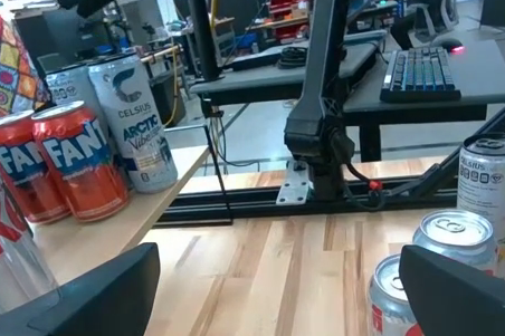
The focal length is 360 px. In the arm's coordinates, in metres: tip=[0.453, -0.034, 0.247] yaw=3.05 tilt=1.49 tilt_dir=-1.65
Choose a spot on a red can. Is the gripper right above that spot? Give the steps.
Red can: at (10, 144)
Where the gripper would land: below the picture
Gap right in the picture ≈ -0.263 m
Gap up in the picture ≈ 0.270 m
Picture right, in the arm's axes = (cos(yaw), sin(yaw)) = (cos(3.05), sin(3.05)) = (-0.996, 0.091)
Picture up, in the arm's axes = (-sin(yaw), cos(yaw)) = (-0.091, -0.996)
Move = gap right · picture right + gap up · picture up = -0.263 · (-0.996, 0.091) + 0.270 · (-0.091, -0.996) = (0.237, -0.293) m
Target = tip + move = (0.453, -0.034) + (0.237, -0.293) = (0.690, -0.327) m
Length of the move = √(0.237² + (-0.293)²) = 0.377 m
Lined up (within 0.02 m)? 0.377 ≥ 0.02, so no
